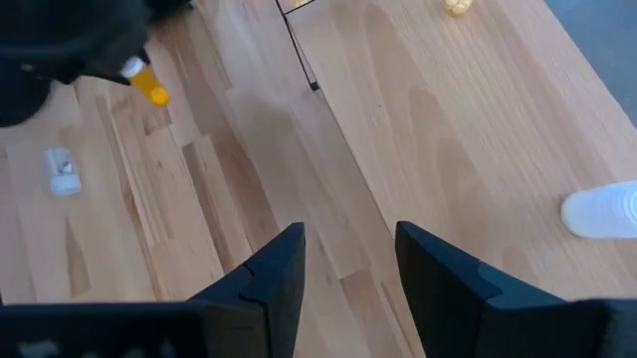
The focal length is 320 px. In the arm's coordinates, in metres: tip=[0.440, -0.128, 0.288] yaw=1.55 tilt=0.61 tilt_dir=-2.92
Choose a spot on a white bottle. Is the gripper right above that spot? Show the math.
White bottle: at (600, 208)
Spot straight below the gripper: (373, 248)
Offset right in the picture ~ 0.140 m
Offset up in the picture ~ 0.020 m
Picture right, in the arm's axes = (cos(yaw), sin(yaw)) = (cos(1.55), sin(1.55)) = (0.021, 1.000)
Picture up, in the arm's axes = (-sin(yaw), cos(yaw)) = (-1.000, 0.021)
Move = offset right * picture right + offset up * picture up = 0.140 * (0.021, 1.000) + 0.020 * (-1.000, 0.021) = (-0.017, 0.140) m
Target = tip + move = (0.440, -0.128) + (-0.017, 0.140) = (0.423, 0.012) m
Length of the move = sqrt((-0.017)**2 + 0.140**2) = 0.141 m
Lined up (within 0.02 m)? 0.141 >= 0.02, so no
